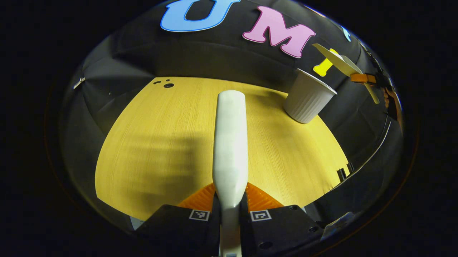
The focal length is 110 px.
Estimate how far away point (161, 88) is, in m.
0.44
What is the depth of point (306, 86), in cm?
35.5
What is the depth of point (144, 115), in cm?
31.8
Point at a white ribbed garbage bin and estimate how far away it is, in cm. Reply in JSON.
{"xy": [308, 97], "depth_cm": 36.8}
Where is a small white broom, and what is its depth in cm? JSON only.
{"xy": [230, 142], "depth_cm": 11.5}
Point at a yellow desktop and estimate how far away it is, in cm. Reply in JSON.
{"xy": [150, 150], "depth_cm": 24.8}
